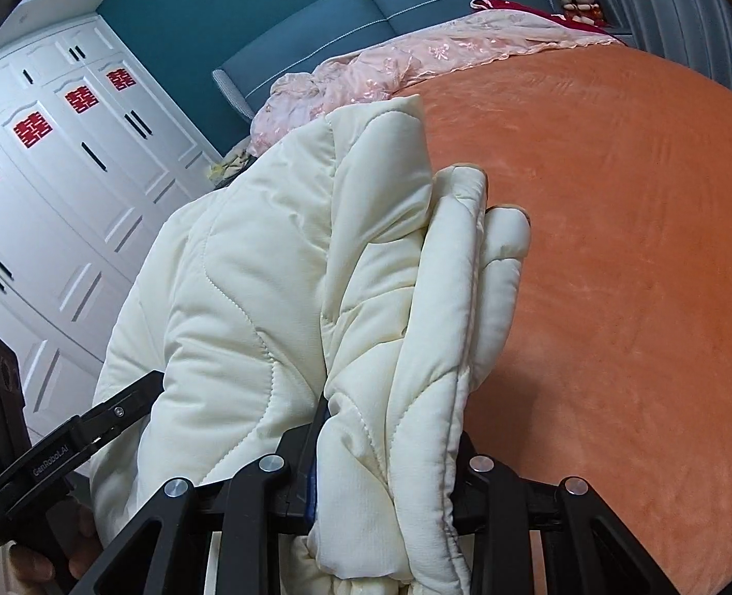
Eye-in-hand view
Is it more than 0.061 m from the camera to point (x=337, y=454)?
Yes.
Please tell me whether point (x=620, y=165) or point (x=624, y=445) is farther from the camera.
Point (x=620, y=165).
is point (x=297, y=104) nearer to camera compared to point (x=234, y=337)
No.
Work out how far point (x=441, y=231) is from the camera's viewpoint.
0.109 m.
What's the camera's distance to point (x=357, y=251)?
0.116 m.
Give me the direct distance from point (x=357, y=251) to point (x=234, y=337).
0.059 m.
